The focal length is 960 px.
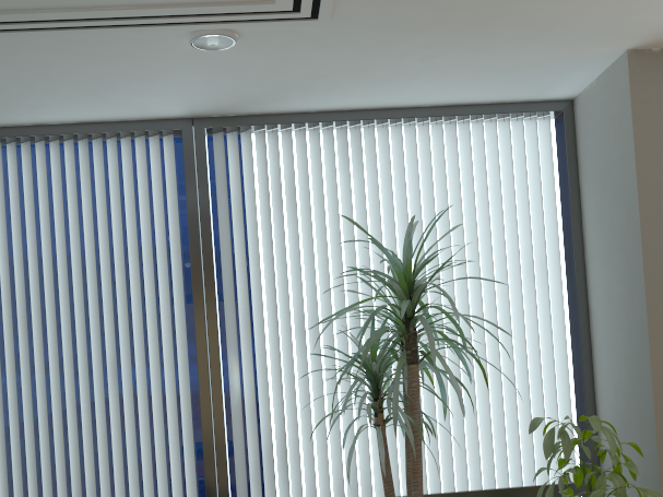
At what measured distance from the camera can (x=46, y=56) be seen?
452 centimetres

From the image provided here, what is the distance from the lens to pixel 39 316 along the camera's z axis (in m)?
5.52

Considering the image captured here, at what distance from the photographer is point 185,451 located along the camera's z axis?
5507 millimetres

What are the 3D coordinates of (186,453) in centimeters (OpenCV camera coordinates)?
(-84, 119, 550)

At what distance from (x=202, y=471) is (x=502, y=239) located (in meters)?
2.24

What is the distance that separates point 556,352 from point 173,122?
2.62 m

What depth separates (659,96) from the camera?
4.97 metres

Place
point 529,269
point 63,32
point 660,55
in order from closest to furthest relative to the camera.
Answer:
point 63,32 < point 660,55 < point 529,269

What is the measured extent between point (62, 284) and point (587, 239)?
3053mm

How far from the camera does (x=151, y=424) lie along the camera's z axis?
5.54 m

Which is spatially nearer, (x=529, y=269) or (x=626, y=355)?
(x=626, y=355)

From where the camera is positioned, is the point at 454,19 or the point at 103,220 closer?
the point at 454,19

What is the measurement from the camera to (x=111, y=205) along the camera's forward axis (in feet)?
18.6

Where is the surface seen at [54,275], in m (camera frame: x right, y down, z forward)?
(-1.61, 0.16, 5.63)

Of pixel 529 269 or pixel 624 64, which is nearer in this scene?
pixel 624 64

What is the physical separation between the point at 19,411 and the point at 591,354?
3.35 meters

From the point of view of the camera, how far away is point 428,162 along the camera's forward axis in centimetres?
582

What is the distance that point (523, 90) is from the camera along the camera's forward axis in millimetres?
5573

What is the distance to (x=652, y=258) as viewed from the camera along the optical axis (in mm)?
4856

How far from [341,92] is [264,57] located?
742mm

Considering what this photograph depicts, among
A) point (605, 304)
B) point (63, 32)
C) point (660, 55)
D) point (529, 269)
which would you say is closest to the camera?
point (63, 32)

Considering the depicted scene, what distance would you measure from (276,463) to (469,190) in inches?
78.1

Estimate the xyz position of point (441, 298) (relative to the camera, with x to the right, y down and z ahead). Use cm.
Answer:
(65, 30, 570)
